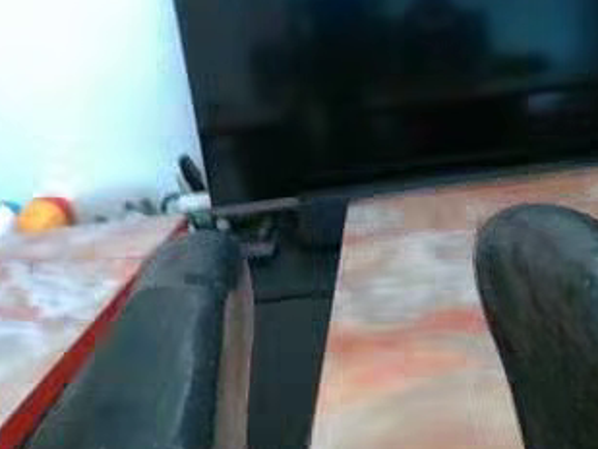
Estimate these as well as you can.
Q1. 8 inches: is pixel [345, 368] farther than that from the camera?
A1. yes

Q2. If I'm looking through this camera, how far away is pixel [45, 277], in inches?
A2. 30.6 inches

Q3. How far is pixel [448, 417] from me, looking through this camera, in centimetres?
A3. 40.1 centimetres

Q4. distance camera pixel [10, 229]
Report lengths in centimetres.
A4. 145.6 centimetres

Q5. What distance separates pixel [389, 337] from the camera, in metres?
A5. 0.517 metres

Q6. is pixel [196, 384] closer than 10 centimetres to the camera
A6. yes

